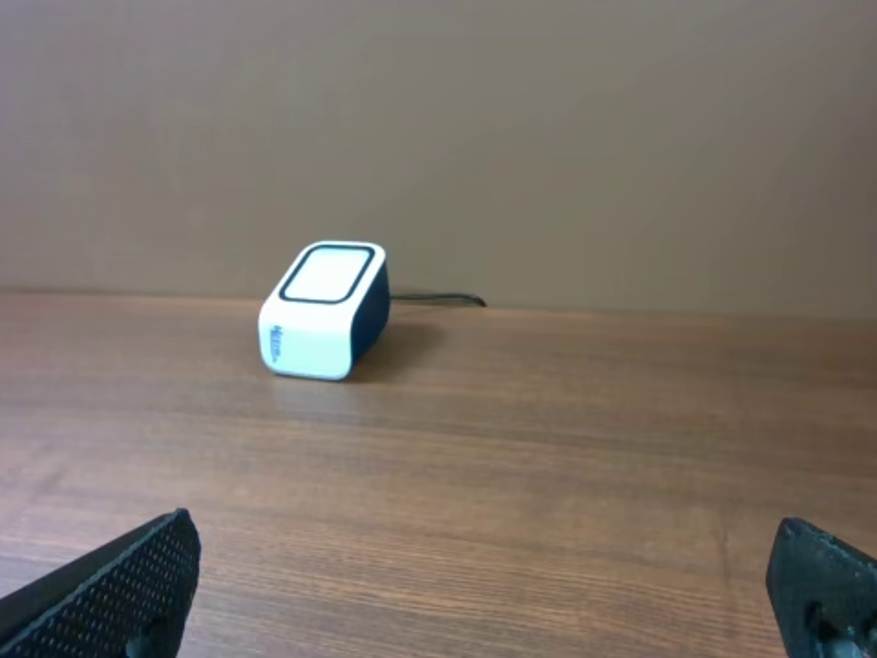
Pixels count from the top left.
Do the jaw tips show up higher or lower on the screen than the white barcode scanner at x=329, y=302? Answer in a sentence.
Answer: The jaw tips are lower in the image.
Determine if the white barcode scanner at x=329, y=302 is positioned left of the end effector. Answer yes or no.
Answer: yes
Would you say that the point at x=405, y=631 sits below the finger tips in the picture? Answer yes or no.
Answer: Yes.
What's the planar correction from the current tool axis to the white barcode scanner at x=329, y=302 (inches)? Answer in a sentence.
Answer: Go 5.3 in to the left and 4.7 in down.
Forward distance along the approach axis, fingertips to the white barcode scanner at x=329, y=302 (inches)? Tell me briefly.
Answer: The white barcode scanner at x=329, y=302: 15.6 in.
